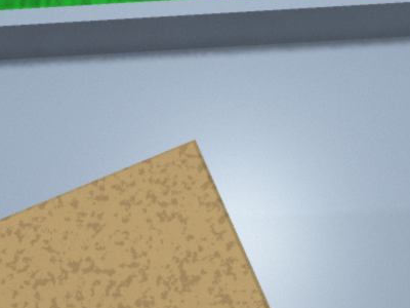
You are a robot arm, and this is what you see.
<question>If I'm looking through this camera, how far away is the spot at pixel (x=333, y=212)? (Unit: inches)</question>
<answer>I'd say 8 in.</answer>
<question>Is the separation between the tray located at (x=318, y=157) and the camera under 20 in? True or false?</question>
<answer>true</answer>
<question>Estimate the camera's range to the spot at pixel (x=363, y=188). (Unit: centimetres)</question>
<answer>Roughly 19 cm from the viewpoint.</answer>
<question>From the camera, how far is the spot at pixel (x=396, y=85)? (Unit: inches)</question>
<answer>Approximately 8 in.</answer>
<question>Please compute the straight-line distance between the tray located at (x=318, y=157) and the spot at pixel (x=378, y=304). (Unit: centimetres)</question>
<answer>Around 5 cm.</answer>
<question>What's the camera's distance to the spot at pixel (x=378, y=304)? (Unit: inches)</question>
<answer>The spot at pixel (x=378, y=304) sits about 7 in away.</answer>
